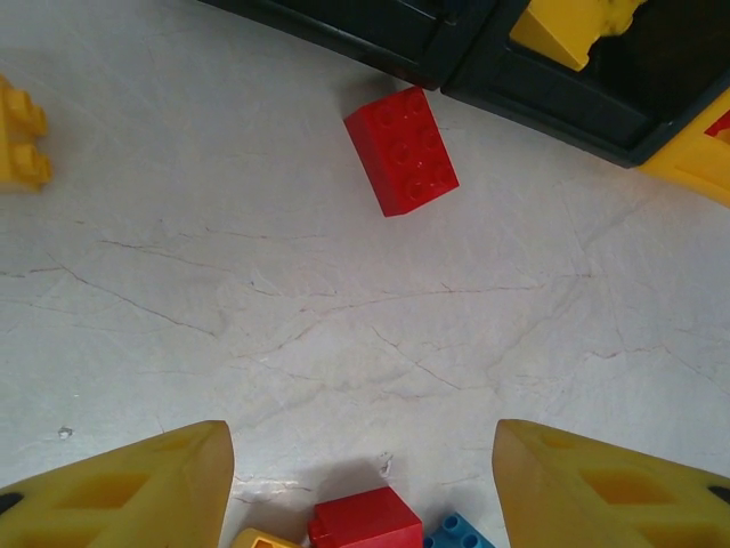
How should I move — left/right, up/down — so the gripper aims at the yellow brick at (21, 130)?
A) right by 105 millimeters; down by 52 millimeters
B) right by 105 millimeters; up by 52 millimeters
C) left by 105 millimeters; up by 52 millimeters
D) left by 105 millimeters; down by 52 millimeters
C
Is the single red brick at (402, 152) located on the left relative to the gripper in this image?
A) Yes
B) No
B
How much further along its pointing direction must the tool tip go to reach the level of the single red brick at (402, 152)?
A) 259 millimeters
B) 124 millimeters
B
